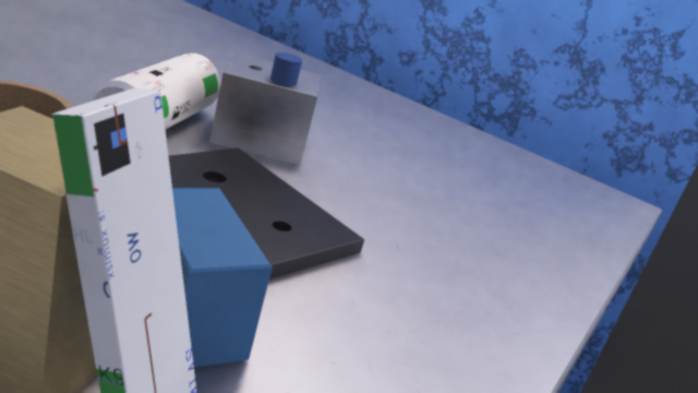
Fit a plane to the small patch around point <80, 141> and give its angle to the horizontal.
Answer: 89°.
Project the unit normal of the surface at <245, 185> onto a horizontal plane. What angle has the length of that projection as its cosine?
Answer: 90°.
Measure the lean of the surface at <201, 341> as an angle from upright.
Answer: 0°.
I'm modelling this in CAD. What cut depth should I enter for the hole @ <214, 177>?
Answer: 0.2 inches.
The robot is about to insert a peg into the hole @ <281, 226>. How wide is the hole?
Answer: 0.6 inches.
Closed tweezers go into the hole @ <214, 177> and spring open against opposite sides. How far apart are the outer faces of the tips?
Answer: 0.7 inches.
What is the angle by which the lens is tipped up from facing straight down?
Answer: 65°.
